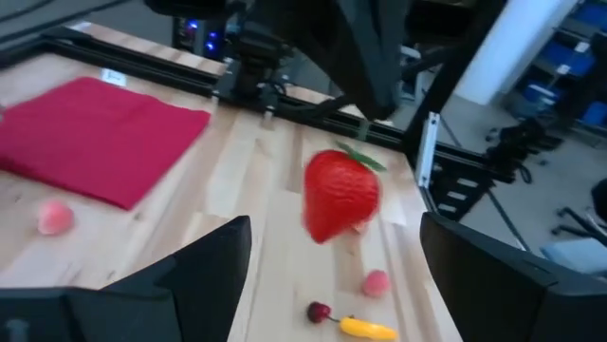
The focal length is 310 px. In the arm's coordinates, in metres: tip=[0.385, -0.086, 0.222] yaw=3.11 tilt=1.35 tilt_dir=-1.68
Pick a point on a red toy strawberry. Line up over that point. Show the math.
Red toy strawberry: pixel (339, 194)
Going straight down, the gripper lands at: (331, 233)
Error right in the image ≈ -0.001 m
Error up in the image ≈ 0.008 m
Image right, in the arm's axes = (cos(yaw), sin(yaw)) = (cos(3.11), sin(3.11)) = (-1.000, 0.032)
Image up, in the arm's axes = (-sin(yaw), cos(yaw)) = (-0.032, -1.000)
Move = error right × image right + error up × image up = -0.001 × (-1.000, 0.032) + 0.008 × (-0.032, -1.000) = (0.001, -0.008) m
Target = tip + move = (0.385, -0.086) + (0.001, -0.008) = (0.386, -0.094) m
Length of the move = √(0.001² + (-0.008)²) = 0.008 m
Lined up before the move (within 0.02 m)? 0.008 < 0.02, so yes
